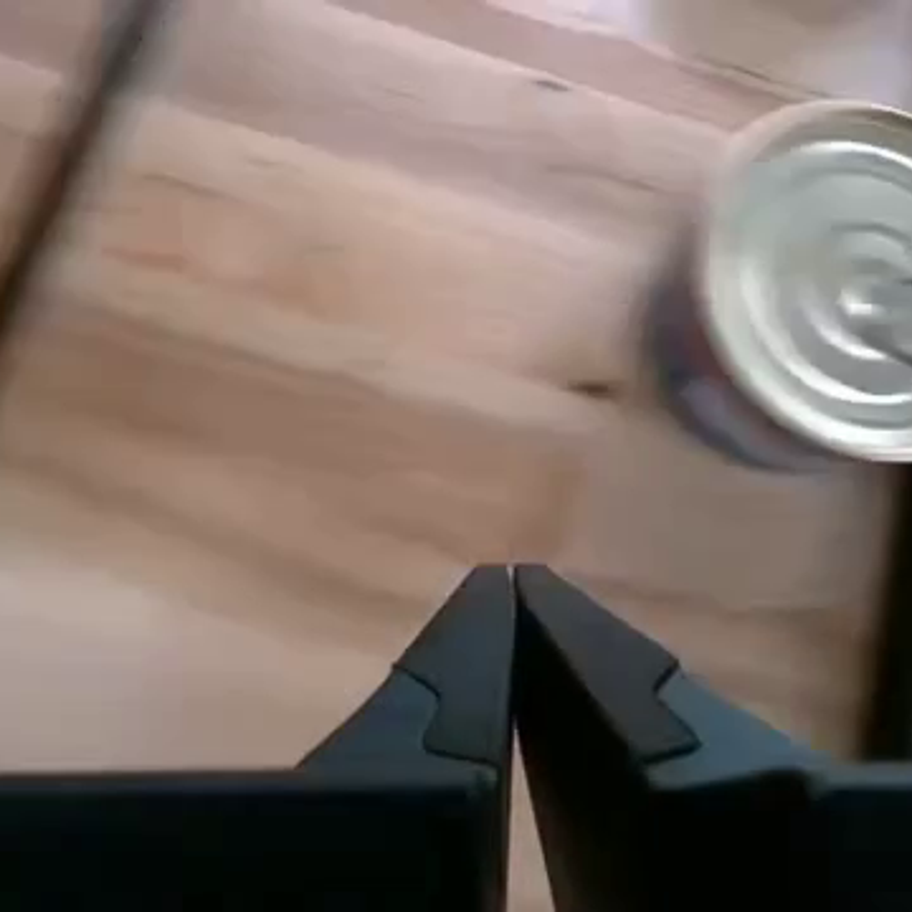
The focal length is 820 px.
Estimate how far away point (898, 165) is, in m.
0.204
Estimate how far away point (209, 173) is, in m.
0.223
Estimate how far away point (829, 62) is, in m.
0.254
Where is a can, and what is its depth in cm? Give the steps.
Location: (849, 287)
Edge pixels: (813, 466), (888, 109)
Apparent size = √((888 − 813)² + (466 − 109)²) = 365 px
Real size ≈ 9.1 cm
Depth = focal length × real size ÷ apparent size = 820 × 9.1 ÷ 365 = 20.4 cm
